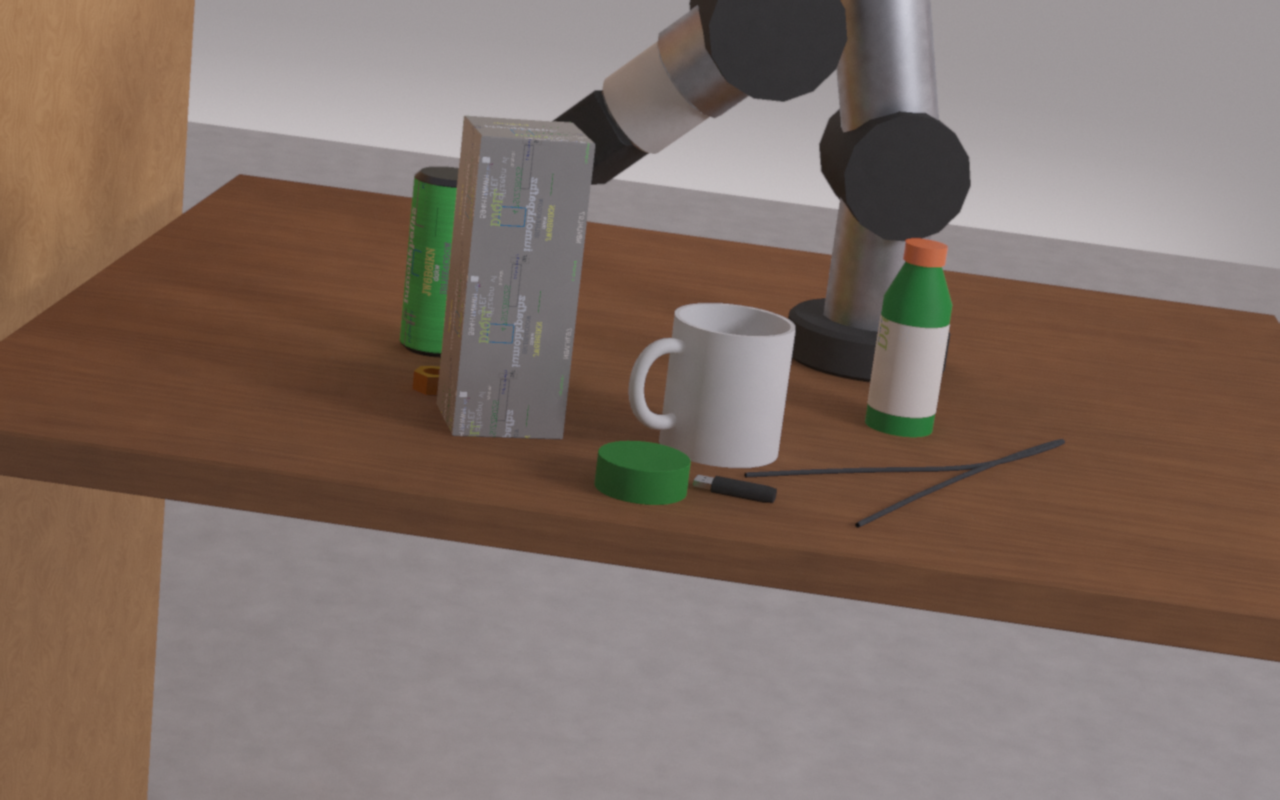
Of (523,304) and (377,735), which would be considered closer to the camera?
(523,304)

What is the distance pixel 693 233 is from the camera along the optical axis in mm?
5750

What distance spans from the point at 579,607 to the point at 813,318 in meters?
1.586

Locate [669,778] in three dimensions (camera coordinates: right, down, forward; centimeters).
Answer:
(3.6, 46.1, 287.3)

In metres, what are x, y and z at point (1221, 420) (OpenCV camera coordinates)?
(0.449, 0.016, 1.822)

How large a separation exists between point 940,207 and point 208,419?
583mm

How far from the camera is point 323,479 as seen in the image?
1462 mm

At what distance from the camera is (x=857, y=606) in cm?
349.4

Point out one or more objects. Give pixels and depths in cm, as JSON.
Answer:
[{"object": "bottle", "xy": [911, 344], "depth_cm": 166.5}]

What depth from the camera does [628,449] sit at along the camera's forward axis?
1.512 m

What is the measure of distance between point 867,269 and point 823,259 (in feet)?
1.256

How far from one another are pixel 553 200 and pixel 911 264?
0.282m

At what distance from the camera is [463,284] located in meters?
1.550

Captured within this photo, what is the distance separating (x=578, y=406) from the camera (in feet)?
5.461

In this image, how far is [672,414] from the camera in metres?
1.580

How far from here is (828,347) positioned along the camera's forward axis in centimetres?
180.8

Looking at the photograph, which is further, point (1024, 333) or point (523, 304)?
point (1024, 333)

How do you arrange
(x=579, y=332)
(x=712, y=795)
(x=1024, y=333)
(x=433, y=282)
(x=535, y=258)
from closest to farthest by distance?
(x=535, y=258) < (x=433, y=282) < (x=579, y=332) < (x=1024, y=333) < (x=712, y=795)
